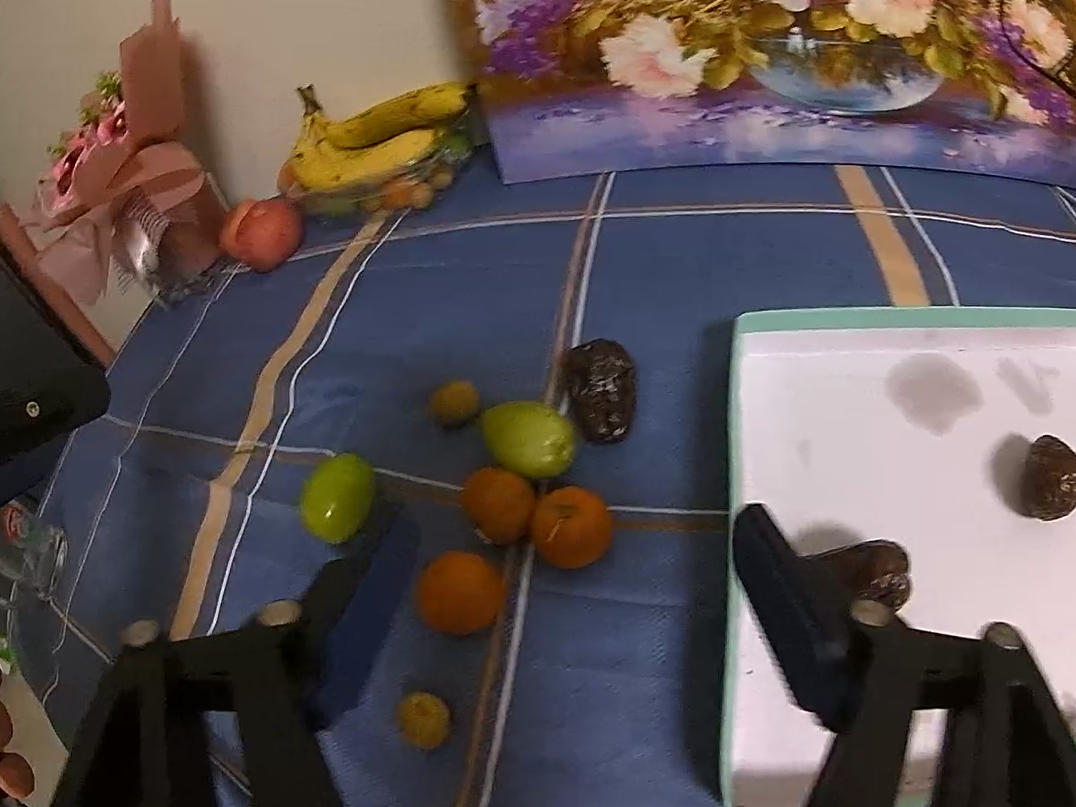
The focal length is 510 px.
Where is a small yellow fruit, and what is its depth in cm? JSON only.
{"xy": [421, 715], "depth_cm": 17.4}
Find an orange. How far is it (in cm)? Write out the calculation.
Position in the image: (569, 527)
Opposite edges: (530, 528), (611, 528)
Apparent size = 611 - 530 = 81 px
Physical size ≈ 3.4 cm
Distance from the camera = focal length * physical size / apparent size = 510 * 3.4 / 81 = 21.4 cm
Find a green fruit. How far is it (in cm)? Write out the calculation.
Position in the image: (527, 437)
Opposite edges: (485, 440), (576, 440)
Apparent size = 576 - 485 = 91 px
Physical size ≈ 4.3 cm
Distance from the camera = focal length * physical size / apparent size = 510 * 4.3 / 91 = 24.1 cm
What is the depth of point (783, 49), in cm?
30.8
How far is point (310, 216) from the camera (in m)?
0.491
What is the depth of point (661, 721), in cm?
16.9
